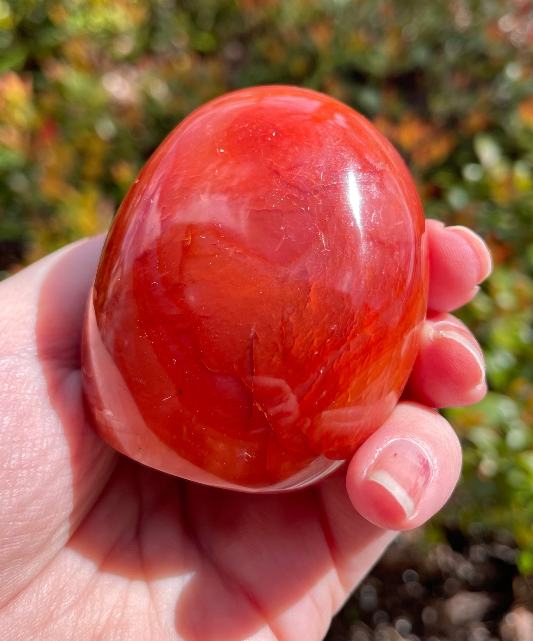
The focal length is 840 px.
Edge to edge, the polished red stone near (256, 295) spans 55 mm.
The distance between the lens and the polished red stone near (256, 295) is 136 mm.
